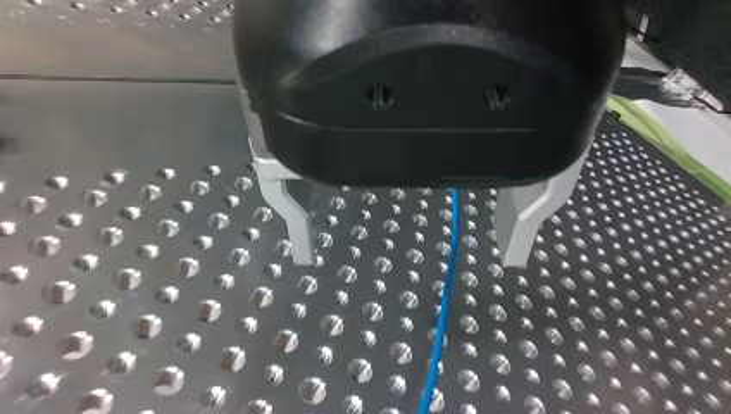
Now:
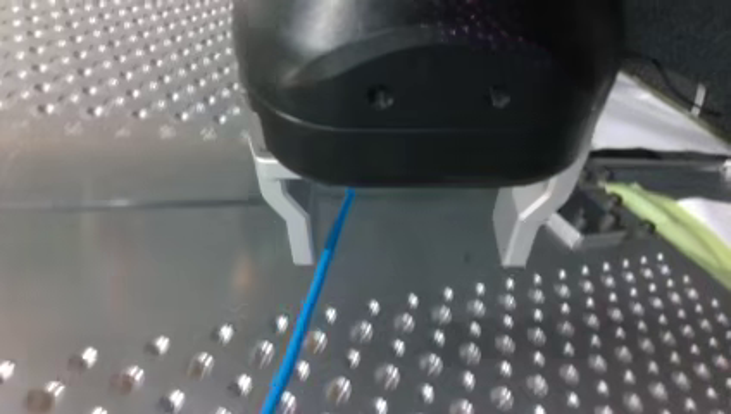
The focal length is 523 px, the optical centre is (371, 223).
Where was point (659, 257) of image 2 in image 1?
[623, 134]
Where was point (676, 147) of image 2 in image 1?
[628, 65]
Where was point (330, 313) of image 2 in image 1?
hidden
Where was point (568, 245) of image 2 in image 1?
hidden
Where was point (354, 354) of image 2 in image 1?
hidden
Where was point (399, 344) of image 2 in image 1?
hidden
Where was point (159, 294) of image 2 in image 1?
hidden
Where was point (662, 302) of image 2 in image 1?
[627, 159]
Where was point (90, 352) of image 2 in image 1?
hidden
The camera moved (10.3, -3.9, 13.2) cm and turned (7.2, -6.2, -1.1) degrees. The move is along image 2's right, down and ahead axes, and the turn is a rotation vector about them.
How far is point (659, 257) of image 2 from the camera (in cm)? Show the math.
Same point in image 1: (623, 134)
Lens distortion: small
Without the rotation = (623, 134) rotated by (-7.2, 6.2, 1.1) degrees = (694, 203)
Disparity in y = 203 - 257 = -54 px
Pixels from centre = 203 - 223 = -20 px
Depth = (focal length × move down - pixels from centre × move ahead) / disparity = (523 × (-3.9) - (-20) × 13.2) / (-54) = (-2039.7 - (-264)) / (-54) = -1775.7 / (-54) = 32.9 cm
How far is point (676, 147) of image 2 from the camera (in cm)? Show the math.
Same point in image 1: (628, 65)
Lens distortion: small
Without the rotation = (628, 65) rotated by (-7.2, 6.2, 1.1) degrees = (696, 133)
Disparity in x = 696 - 676 = 20 px
Pixels from centre = 696 - 371 = 325 px
Depth = (focal length × move right - pixels from centre × move ahead) / disparity = (523 × 10.3 - 325 × 13.2) / 20 = (5386.9 - 4290) / 20 = 1096.9 / 20 = 54.8 cm
